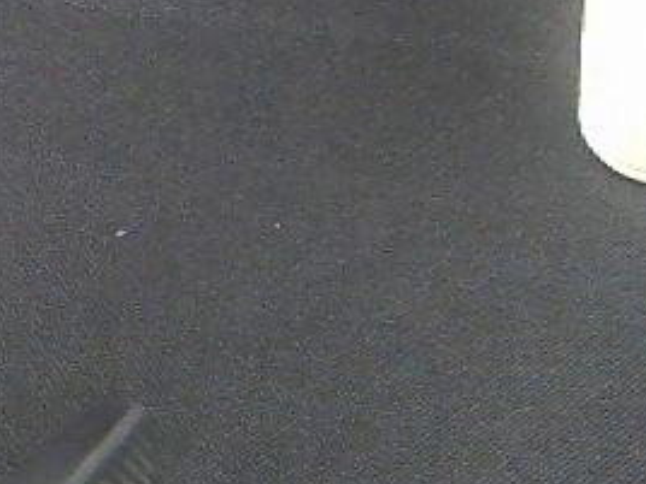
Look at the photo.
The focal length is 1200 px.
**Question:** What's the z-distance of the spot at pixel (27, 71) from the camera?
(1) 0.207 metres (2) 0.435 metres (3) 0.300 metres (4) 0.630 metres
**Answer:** 2

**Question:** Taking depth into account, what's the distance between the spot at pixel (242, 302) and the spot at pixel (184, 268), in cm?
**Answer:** 2.2 centimetres

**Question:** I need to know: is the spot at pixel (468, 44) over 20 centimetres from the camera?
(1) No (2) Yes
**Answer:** 2

